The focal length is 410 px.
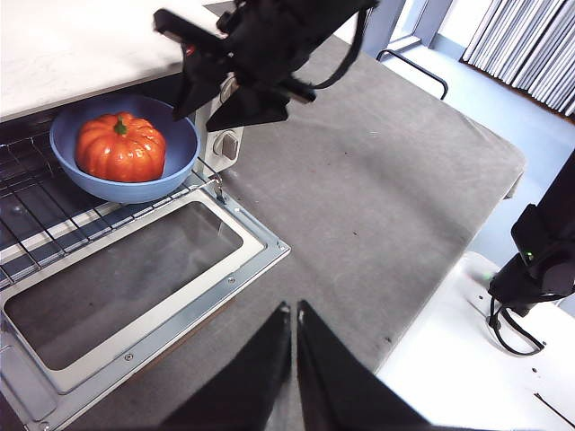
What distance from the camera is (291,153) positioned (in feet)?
2.215

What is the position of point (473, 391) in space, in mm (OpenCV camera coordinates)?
(202, 200, 465)

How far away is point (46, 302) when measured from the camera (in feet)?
1.337

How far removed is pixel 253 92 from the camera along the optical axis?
37.4cm

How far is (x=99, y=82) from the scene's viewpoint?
1.087 ft

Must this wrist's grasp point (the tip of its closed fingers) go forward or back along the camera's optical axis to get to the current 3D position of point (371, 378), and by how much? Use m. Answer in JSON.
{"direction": "back", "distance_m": 0.046}

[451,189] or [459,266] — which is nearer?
[459,266]

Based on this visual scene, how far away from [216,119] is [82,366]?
25.7 centimetres

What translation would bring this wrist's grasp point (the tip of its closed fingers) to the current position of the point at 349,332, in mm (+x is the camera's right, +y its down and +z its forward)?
(63, 106, 352)

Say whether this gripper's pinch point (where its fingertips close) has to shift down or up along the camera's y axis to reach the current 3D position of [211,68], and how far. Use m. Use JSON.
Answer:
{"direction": "up", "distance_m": 0.158}

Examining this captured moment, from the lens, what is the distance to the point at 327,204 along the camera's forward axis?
2.018ft

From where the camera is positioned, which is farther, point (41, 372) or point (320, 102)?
point (320, 102)

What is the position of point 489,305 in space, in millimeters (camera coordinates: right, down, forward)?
(265, 122, 557)

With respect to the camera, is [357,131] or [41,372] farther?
[357,131]

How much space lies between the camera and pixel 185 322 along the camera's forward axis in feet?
1.276

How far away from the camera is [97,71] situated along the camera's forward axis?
1.113 ft

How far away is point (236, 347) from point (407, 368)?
19.5 cm

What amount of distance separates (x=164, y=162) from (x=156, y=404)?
248 millimetres

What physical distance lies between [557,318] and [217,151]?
51.4 cm

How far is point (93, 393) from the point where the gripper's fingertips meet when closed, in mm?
287

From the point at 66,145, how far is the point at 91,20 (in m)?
0.122

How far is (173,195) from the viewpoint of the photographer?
0.517 metres

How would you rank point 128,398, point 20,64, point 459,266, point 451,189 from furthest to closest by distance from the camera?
point 451,189 → point 459,266 → point 128,398 → point 20,64

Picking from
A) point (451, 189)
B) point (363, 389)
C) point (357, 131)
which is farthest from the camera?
point (357, 131)

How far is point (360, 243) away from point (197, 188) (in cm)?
23.8

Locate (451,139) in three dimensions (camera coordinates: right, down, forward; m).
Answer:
(0.325, -0.158, 0.846)

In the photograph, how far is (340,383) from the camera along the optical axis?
0.075 meters
